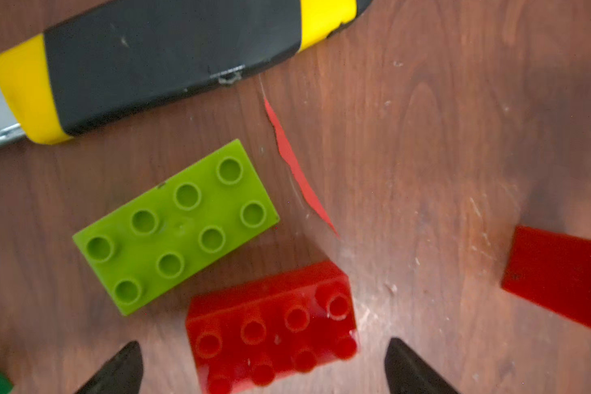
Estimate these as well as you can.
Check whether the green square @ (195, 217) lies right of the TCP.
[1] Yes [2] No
2
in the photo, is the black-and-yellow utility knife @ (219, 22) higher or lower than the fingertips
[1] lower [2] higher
2
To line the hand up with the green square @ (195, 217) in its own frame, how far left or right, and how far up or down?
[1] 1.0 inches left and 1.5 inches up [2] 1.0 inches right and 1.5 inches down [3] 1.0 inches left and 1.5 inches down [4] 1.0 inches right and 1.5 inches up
1
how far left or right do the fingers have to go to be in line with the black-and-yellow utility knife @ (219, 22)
0.6 inches left
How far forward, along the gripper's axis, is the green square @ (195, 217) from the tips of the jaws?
0.8 inches
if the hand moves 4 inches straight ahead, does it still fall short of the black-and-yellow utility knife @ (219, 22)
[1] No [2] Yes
1
